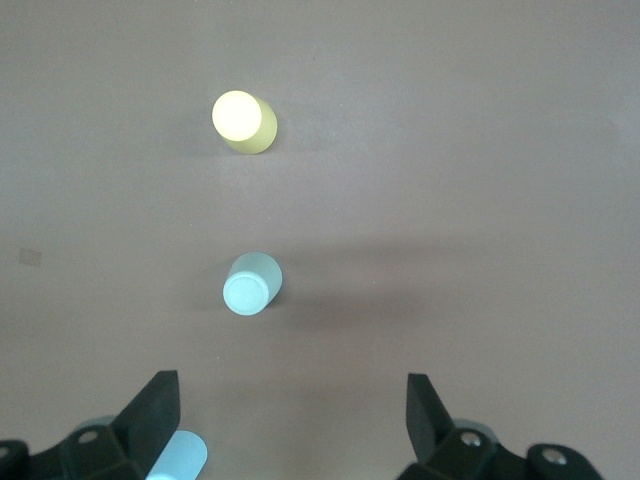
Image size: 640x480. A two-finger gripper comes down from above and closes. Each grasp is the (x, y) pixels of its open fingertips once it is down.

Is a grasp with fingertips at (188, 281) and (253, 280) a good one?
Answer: No

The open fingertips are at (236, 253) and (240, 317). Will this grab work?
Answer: Yes

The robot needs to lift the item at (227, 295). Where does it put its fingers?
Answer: [[225, 265], [278, 299]]

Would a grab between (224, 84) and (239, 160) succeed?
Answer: Yes

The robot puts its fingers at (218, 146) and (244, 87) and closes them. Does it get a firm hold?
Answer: Yes

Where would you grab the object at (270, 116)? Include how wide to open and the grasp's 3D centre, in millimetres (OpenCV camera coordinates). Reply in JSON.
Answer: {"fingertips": [[225, 150], [264, 94]], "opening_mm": 82, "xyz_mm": [-94, -143, 468]}

